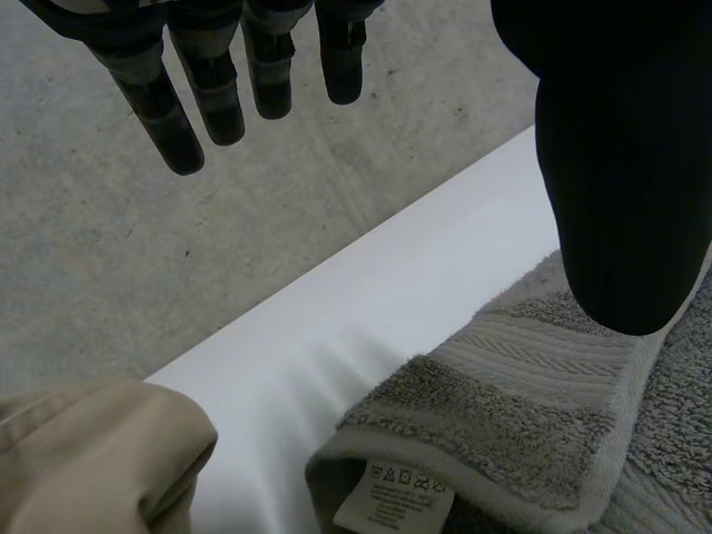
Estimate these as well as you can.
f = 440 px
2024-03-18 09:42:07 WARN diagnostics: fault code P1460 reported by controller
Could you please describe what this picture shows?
A robot's black fingers are seen above a white surface with cloth items on it, with a grey concrete-like floor beyond.
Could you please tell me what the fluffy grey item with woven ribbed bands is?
A grey towel.
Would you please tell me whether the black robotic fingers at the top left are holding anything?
No, those fingers appear to be empty.
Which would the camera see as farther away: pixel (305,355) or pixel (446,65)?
pixel (446,65)
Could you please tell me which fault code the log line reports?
P1460
